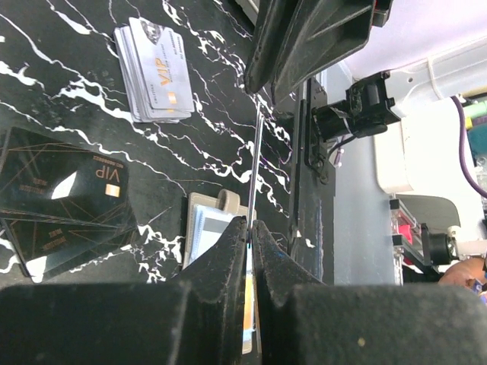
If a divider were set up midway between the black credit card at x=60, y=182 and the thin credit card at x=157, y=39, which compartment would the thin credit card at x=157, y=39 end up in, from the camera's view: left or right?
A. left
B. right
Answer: B
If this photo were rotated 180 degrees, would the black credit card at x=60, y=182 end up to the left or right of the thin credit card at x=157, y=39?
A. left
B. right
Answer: B
